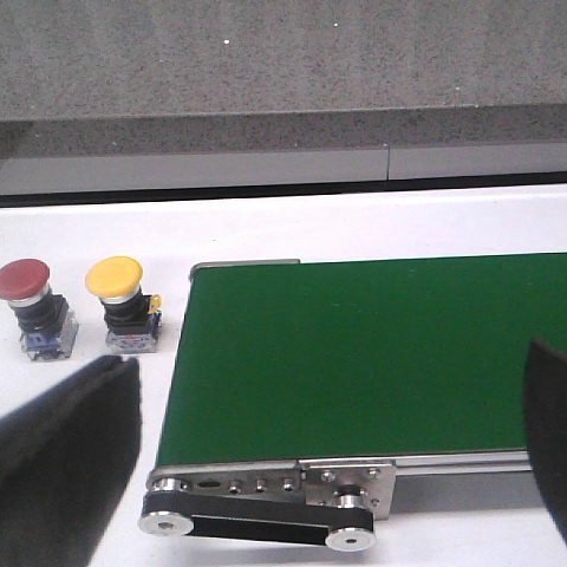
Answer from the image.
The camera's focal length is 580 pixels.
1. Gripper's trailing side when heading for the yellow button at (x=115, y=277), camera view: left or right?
right
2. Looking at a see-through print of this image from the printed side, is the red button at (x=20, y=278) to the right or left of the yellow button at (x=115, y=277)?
left
